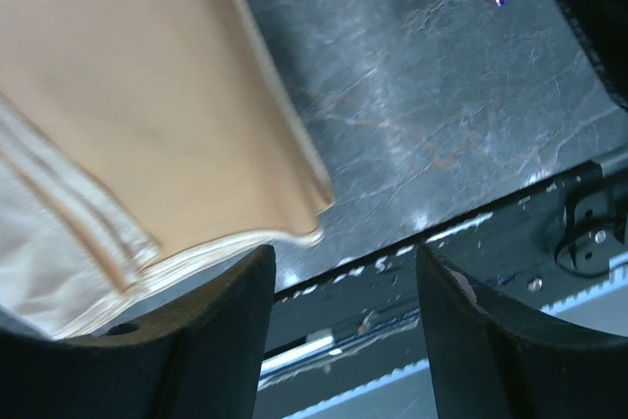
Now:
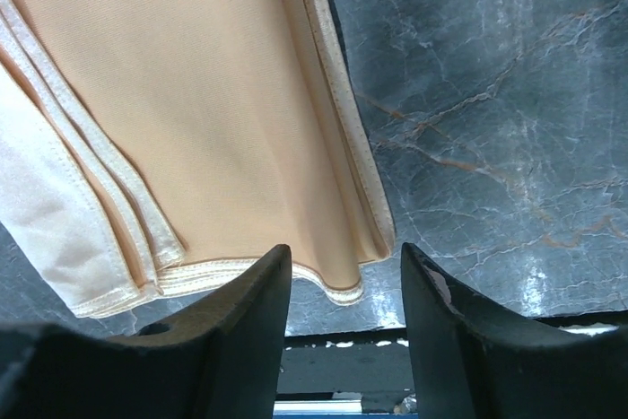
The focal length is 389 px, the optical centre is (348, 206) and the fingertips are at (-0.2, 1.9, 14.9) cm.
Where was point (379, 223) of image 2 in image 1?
[321, 180]
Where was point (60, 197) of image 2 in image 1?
[23, 231]
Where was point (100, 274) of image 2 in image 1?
[79, 293]
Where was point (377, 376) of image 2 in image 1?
[339, 308]
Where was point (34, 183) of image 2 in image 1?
out of view
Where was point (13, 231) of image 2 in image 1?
out of view
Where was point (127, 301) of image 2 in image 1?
[112, 308]
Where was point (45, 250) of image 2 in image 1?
[13, 287]
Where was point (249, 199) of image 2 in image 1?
[214, 187]
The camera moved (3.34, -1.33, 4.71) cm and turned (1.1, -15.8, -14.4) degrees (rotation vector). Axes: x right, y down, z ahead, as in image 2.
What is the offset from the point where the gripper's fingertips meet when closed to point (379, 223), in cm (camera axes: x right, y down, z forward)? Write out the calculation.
Match in image 1: (321, 180)
Lens distortion: small
Corrected for the turn = (321, 180) rotated by (-1.1, 15.8, 14.4) degrees = (435, 195)
Parallax in x = 435 − 379 = 56 px
Pixels from centre = 435 − 348 = 87 px
Depth = (focal length × move right − pixels from centre × move ahead) ÷ parallax = (389 × 3.34 − 87 × 4.71) ÷ 56 = (1299.26 − 409.77) ÷ 56 = 889.49 ÷ 56 = 15.9 cm
Right of the camera = (x − centre x) × depth ÷ focal length = (379 − 348) × 15.9 ÷ 389 = 1.3 cm
Down from the camera = (y − centre y) × depth ÷ focal length = (223 − 206) × 15.9 ÷ 389 = 0.7 cm
Offset = (right, down, depth) − fingertips = (1.3, 0.7, 15.9) − (-0.2, 1.9, 14.9) = (1.5, -1.2, 1.0) cm
Between the fingers? maybe
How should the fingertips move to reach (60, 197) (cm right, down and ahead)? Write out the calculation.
Match in image 1: (23, 231)
Lens distortion: small
Corrected for the turn = (23, 231) rotated by (-1.1, 15.8, 14.4) degrees = (176, 177)
Parallax in x = 176 − 60 = 116 px
Pixels from centre = 176 − 348 = -172 px
Depth = (focal length × move right − pixels from centre × move ahead) ÷ parallax = (389 × 3.34 − (-172) × 4.71) ÷ 116 = (1299.26 − (-810.12)) ÷ 116 = 2109.38 ÷ 116 = 18.2 cm
Right of the camera ≈ -13.7 cm
Down from the camera ≈ -0.4 cm
Offset = (right, down, depth) − fingertips = (-13.7, -0.4, 18.2) − (-0.2, 1.9, 14.9) = (-13.5, -2.3, 3.3) cm
Between the fingers? no
